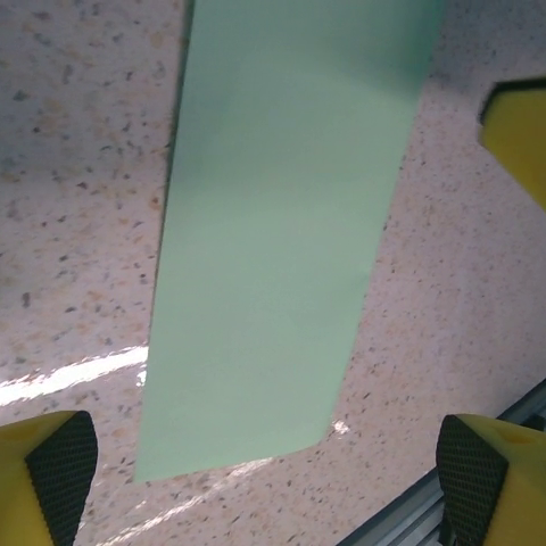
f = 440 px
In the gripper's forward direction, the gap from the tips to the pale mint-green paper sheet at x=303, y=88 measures 4.6 in.
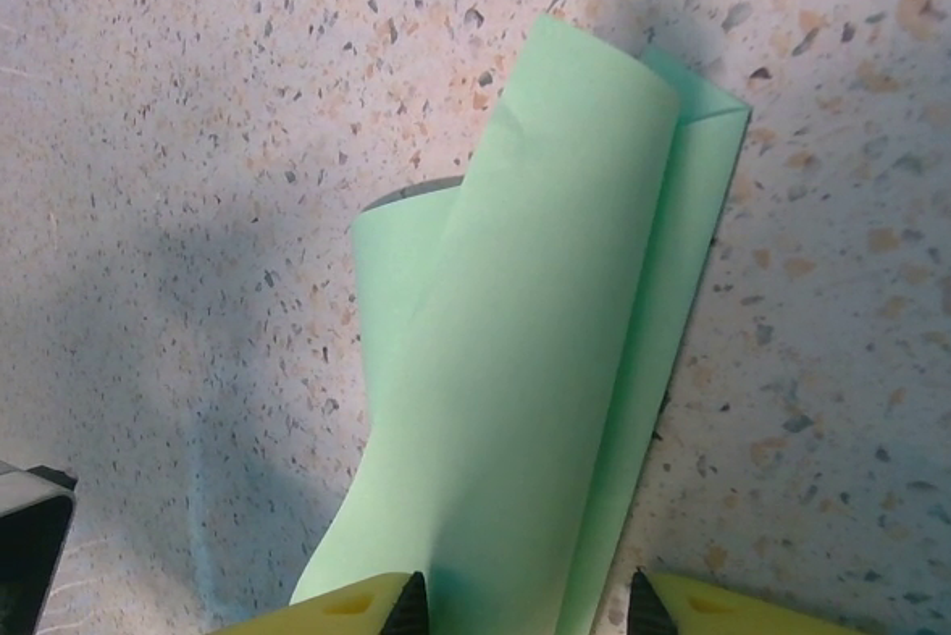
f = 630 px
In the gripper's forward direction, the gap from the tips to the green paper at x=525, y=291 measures 0.7 in.
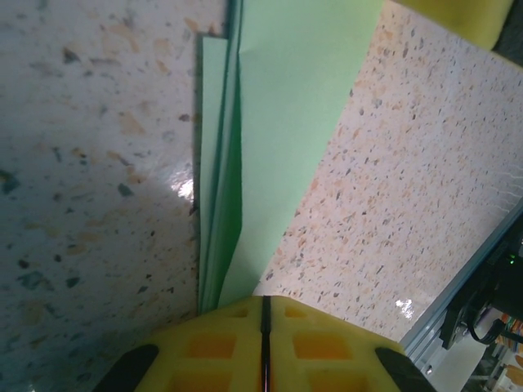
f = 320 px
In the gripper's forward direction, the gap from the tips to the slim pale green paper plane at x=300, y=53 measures 0.5 in.
